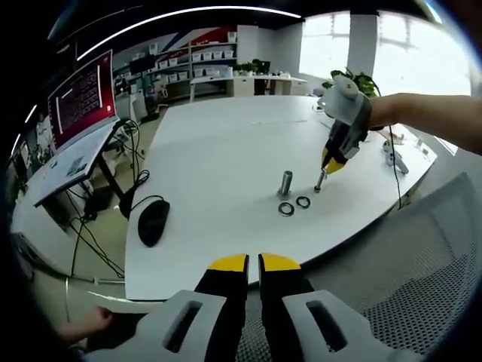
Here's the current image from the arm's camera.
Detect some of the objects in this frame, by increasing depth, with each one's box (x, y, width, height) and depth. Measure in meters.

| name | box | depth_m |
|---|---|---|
| black computer mouse | [138, 200, 32, 47] | 0.275 |
| white desk | [125, 96, 311, 203] | 0.416 |
| green potted plant | [322, 68, 58, 30] | 0.683 |
| white desk | [190, 75, 117, 28] | 2.537 |
| white storage bin | [224, 51, 10, 8] | 3.644 |
| white storage bin | [178, 72, 10, 9] | 3.699 |

